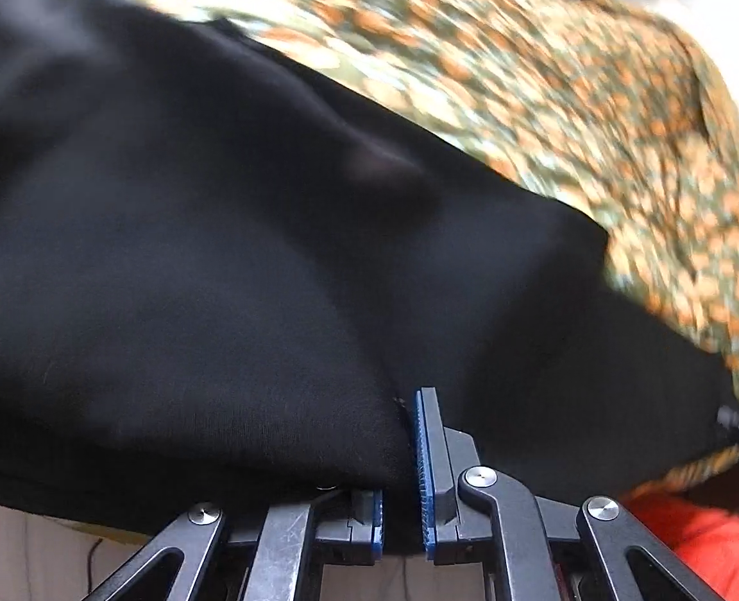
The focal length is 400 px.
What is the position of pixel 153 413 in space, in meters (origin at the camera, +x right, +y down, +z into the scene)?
(-0.045, 0.023, 0.071)

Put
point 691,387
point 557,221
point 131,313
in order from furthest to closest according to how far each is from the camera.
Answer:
point 691,387 > point 557,221 > point 131,313

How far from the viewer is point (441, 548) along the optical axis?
0.063 m

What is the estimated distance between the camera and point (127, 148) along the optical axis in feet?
0.358

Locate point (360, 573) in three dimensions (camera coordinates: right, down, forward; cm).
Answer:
(-2.3, 45.5, 54.9)

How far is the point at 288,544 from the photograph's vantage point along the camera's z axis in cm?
5.9

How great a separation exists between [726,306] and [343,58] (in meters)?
0.649

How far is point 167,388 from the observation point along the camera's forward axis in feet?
0.244

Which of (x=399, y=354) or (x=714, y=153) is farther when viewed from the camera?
(x=714, y=153)

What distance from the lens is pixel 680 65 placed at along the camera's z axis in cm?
70.6

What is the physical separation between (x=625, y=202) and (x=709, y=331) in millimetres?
237

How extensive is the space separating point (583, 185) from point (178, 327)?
0.450m

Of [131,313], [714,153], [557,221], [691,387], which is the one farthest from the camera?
[714,153]

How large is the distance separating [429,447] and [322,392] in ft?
0.093

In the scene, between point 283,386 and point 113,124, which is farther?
point 113,124

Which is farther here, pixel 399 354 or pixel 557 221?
pixel 557 221

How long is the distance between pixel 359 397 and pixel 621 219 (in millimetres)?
468

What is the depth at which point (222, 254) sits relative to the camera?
0.111m

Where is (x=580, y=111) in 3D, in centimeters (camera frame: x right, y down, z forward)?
(37.0, -33.9, 57.6)

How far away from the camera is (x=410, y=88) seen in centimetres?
28.7

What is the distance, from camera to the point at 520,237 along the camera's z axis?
168mm

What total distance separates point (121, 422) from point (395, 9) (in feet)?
1.528

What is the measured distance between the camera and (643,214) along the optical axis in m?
0.501
